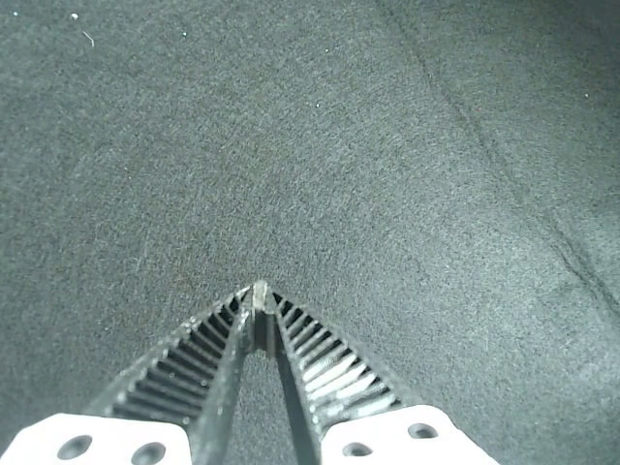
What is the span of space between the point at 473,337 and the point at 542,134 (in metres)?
0.120

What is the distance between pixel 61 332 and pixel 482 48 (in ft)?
0.823

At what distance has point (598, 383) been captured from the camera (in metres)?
0.184

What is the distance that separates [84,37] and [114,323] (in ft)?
0.451

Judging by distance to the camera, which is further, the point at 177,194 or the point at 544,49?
the point at 544,49

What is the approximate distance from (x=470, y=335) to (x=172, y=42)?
19.3cm

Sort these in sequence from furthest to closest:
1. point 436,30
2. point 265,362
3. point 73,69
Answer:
point 436,30 > point 73,69 > point 265,362

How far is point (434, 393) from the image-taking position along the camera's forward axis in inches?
6.75

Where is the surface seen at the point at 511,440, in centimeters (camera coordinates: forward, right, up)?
(17.0, 7.8, -8.0)

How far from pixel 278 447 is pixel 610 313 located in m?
0.158

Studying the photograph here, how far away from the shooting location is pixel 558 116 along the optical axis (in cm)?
23.8

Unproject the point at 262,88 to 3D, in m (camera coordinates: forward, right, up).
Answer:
(0.213, -0.023, 0.070)

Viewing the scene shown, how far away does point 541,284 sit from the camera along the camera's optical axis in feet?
0.650

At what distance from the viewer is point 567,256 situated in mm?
205

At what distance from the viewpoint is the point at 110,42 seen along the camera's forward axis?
20.8 cm

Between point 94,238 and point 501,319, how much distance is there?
171 millimetres

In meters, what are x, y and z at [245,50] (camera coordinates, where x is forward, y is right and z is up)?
(0.220, -0.032, 0.091)

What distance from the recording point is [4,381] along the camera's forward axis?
15.0 centimetres

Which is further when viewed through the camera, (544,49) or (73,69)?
(544,49)

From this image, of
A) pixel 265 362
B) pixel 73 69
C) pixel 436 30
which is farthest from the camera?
pixel 436 30

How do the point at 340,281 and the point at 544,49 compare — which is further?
the point at 544,49

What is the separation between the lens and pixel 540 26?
0.264 meters

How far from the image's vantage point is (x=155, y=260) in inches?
6.83
